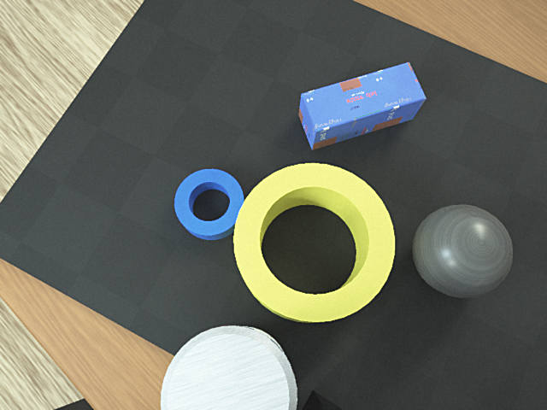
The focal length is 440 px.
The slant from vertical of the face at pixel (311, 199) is 0°.
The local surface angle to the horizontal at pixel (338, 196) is 89°.
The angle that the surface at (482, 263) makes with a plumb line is 67°.
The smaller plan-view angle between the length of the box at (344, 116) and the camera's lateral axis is 18°.
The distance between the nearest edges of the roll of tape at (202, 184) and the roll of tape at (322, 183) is 0.003m.
